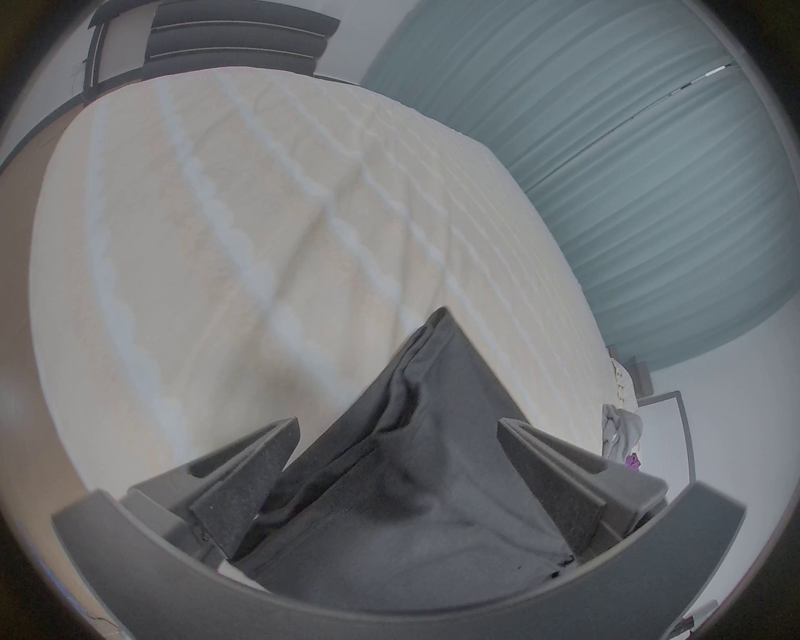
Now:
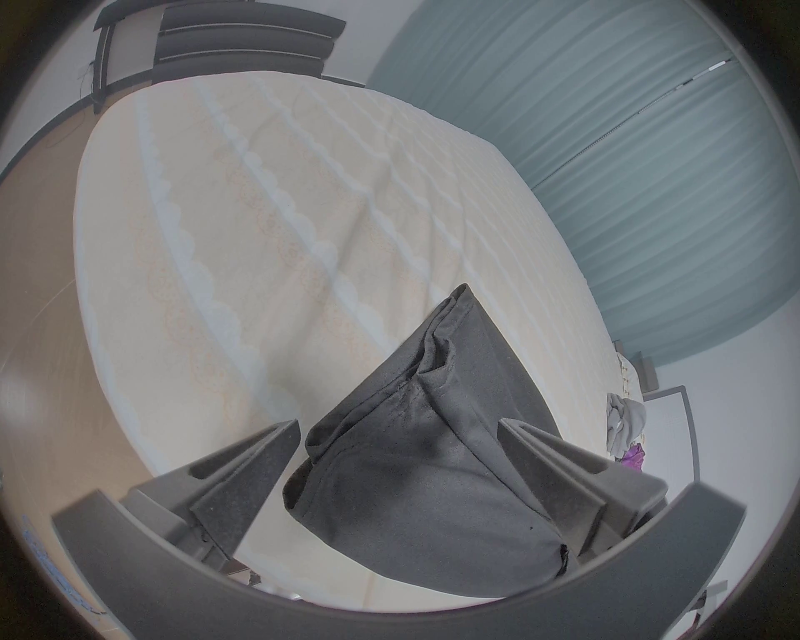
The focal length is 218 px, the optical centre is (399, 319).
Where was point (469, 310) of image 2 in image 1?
[450, 339]
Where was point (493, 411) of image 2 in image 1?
[476, 451]
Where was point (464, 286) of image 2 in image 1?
[443, 310]
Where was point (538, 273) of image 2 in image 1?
[532, 283]
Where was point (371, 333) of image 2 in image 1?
[318, 380]
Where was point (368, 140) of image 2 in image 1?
[340, 137]
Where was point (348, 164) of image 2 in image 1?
[310, 165]
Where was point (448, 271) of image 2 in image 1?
[426, 291]
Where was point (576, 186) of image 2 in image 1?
[571, 189]
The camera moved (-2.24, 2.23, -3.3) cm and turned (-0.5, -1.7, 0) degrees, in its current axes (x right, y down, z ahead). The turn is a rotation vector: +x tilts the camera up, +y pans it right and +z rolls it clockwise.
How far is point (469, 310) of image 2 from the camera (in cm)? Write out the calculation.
Same point in image 1: (450, 339)
Lens distortion: small
Without the rotation = (450, 339) rotated by (0.5, 1.7, 0) degrees = (457, 337)
Shift in y = 337 - 310 = 27 px
Pixels from centre = 337 - 319 = 18 px
Depth = (focal length * move down - pixels from centre * move ahead) / shift = (218 * 2.23 - 18 * (-3.3)) / 27 = (486.14 - (-59.4)) / 27 = 545.54 / 27 = 20.2 cm
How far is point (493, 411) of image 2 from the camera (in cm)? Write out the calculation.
Same point in image 1: (476, 451)
Lens distortion: too large to triangulate
Depth: about 18.0 cm
